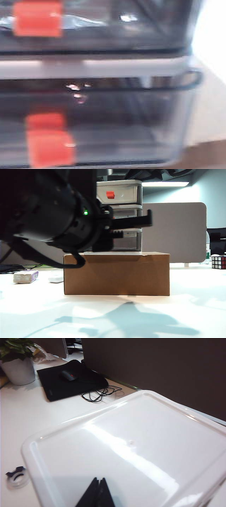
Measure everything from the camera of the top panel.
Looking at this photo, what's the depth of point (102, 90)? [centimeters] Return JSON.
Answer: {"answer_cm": 15.6}
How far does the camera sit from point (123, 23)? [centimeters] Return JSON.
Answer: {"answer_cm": 14.3}
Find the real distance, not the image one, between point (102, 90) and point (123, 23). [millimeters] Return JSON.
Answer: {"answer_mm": 31}
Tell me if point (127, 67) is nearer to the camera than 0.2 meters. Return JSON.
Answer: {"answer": true}
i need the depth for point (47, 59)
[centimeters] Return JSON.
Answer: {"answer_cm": 14.0}
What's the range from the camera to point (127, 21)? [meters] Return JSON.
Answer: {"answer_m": 0.143}
